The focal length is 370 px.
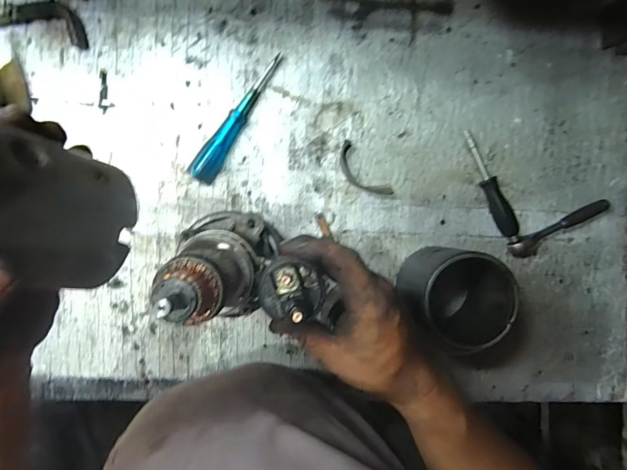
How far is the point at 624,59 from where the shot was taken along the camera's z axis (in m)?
0.511

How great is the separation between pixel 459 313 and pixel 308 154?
0.301m

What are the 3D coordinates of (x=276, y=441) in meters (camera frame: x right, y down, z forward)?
(-0.028, 0.155, 0.280)

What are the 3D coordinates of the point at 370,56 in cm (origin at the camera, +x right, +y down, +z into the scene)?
(7.8, -24.3, 50.3)

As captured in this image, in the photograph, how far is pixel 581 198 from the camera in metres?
0.520

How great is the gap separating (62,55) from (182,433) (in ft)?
1.619

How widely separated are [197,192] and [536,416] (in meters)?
1.483

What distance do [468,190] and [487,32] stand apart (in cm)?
21.7

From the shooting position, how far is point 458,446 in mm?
308

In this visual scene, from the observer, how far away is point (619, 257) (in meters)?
0.528

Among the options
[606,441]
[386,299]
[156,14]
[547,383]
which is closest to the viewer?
[386,299]

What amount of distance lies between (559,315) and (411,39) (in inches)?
17.39

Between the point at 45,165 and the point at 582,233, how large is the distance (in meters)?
0.618

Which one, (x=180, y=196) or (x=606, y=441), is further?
(x=606, y=441)

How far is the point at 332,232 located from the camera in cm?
51.0

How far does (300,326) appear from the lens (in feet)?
1.008

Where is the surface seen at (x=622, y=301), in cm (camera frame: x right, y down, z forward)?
(44.5, 9.6, 53.3)

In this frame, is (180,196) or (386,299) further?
(180,196)

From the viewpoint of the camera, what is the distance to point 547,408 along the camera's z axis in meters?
1.344

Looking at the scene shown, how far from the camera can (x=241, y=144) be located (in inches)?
19.65

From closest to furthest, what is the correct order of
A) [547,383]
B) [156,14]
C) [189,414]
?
[189,414]
[156,14]
[547,383]

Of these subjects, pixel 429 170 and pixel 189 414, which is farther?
pixel 429 170

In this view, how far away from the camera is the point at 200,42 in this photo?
495mm
